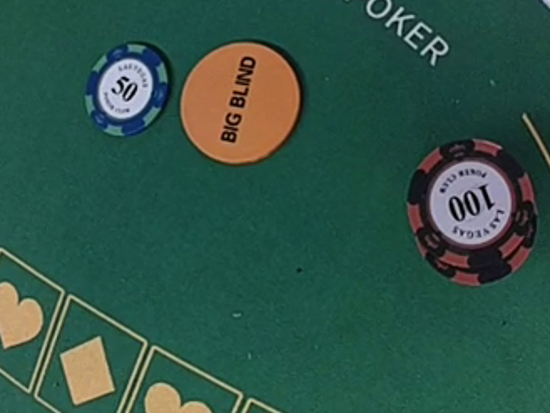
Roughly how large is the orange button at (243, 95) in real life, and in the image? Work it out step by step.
Physical span ~ 4.8 cm
Edges: (213, 157), (268, 48)
Span in pixels = sqrt((268 - 213)**2 + (157 - 48)**2) = 122 px
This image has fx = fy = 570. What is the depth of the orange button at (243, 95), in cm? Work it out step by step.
Distance from the camera = focal length * physical span / span in pixels = 570 * 4.8 / 122 = 22.4 cm
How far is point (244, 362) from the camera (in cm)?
21.7
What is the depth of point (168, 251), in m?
0.225
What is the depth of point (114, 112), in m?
0.230
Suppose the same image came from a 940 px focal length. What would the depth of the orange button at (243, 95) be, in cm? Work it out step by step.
Distance from the camera = focal length * physical span / span in pixels = 940 * 4.8 / 122 = 37.0 cm
